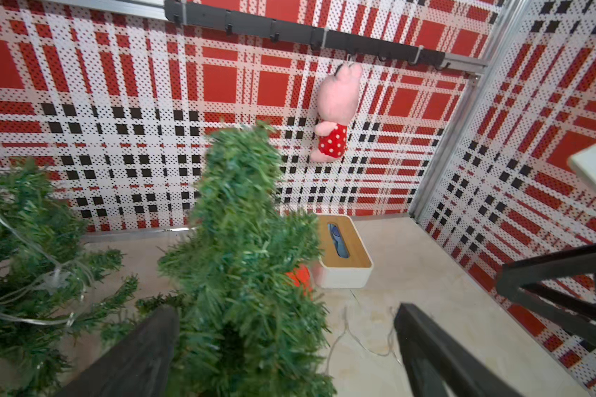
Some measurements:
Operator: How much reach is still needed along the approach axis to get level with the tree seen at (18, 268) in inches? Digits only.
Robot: 4.1
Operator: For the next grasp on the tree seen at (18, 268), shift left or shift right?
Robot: left
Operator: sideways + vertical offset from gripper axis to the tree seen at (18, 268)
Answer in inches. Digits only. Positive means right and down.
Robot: [-10.0, 3.2]
